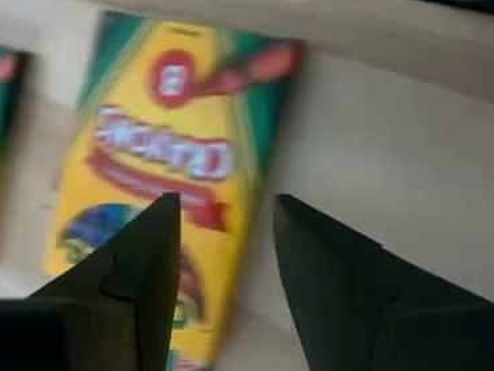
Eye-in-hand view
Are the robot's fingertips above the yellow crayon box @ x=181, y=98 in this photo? no
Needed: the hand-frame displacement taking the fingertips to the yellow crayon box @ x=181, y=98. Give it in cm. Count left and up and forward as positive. 1.2, 2.1, 3.2
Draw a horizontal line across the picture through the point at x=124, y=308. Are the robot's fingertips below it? no
